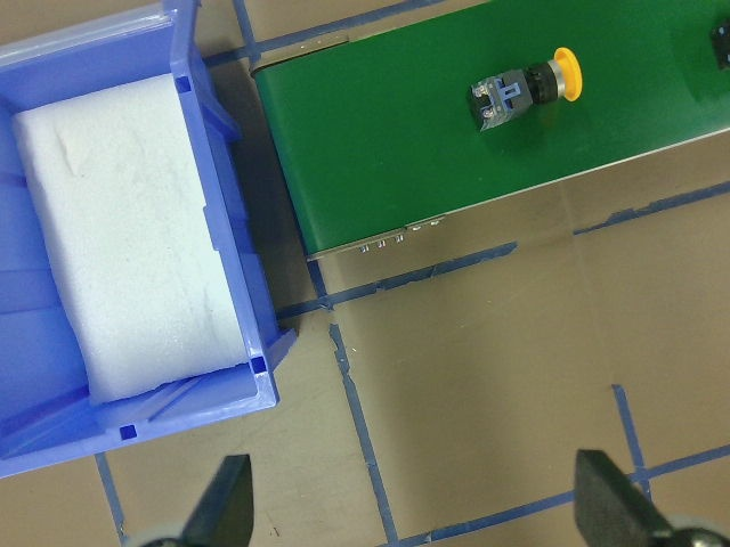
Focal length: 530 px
The spot at [8, 295] is at a depth of 16.0 inches.
Relative to the camera, the spot at [61, 311] sits at a depth of 18.0 inches.
The distance between the lens and the spot at [519, 87] is 15.7 inches.
Between the spot at [86, 46] and the spot at [173, 63], the object deeper in the scene is the spot at [86, 46].
